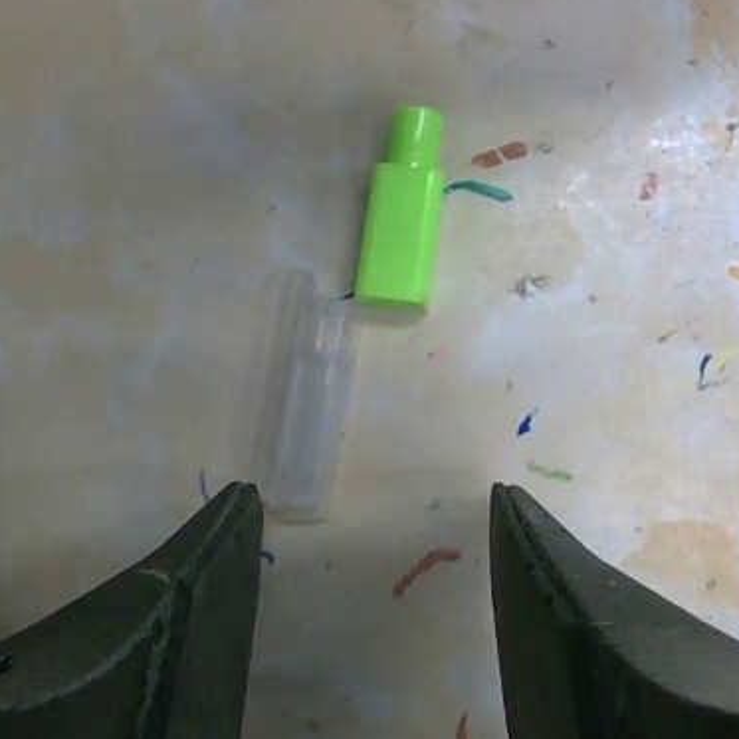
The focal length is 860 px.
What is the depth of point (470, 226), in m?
0.159
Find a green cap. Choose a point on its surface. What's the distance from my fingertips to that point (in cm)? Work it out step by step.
Where the fingertips would meet: pixel (374, 512), depth ~ 14.9 cm
Green cap: pixel (405, 203), depth ~ 14.9 cm
Forward = object depth - fingertip depth = 14.9 - 14.9 = 0.0 cm
Right of the fingertips ~ 0.5 cm
Down from the fingertips ~ -5.4 cm
Straight-line distance = sqrt(forward**2 + right**2 + down**2) = sqrt(0.0**2 + 0.5**2 + (-5.4)**2) = 5.4 cm
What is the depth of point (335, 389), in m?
0.162
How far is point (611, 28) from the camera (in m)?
0.156
